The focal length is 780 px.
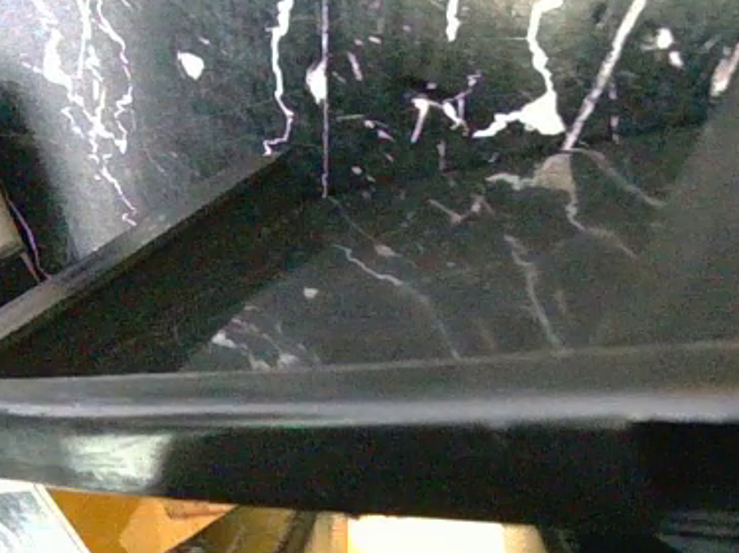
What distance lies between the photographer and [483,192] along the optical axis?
0.12 meters

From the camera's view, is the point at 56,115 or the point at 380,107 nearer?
the point at 380,107

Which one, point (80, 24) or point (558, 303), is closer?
point (558, 303)

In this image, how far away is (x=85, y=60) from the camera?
0.523 feet

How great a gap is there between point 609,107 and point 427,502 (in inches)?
2.84

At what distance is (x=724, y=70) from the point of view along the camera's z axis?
0.10m

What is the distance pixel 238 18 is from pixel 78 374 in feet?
0.22

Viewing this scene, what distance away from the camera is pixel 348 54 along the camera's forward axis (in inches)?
5.06

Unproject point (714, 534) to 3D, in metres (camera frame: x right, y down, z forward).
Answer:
(0.024, 0.018, 0.050)

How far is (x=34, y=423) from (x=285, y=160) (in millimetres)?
79

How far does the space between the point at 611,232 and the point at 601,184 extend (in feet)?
0.05

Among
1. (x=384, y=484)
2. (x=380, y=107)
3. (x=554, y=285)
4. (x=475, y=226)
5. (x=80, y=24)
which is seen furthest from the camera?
(x=80, y=24)

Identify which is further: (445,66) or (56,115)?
(56,115)

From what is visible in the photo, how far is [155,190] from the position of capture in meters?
0.17

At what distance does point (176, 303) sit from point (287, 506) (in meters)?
0.06

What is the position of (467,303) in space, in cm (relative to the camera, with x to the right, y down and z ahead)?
(1.1, 0.3, 8.5)

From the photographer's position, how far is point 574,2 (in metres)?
0.11

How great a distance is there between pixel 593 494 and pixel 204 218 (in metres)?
0.09

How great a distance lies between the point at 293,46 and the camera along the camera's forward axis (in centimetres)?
13.3

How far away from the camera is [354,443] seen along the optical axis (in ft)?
0.20

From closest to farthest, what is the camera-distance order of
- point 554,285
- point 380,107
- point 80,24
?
point 554,285, point 380,107, point 80,24

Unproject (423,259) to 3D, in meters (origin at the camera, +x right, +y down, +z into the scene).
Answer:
(0.007, -0.002, 0.101)

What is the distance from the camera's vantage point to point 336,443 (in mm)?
61
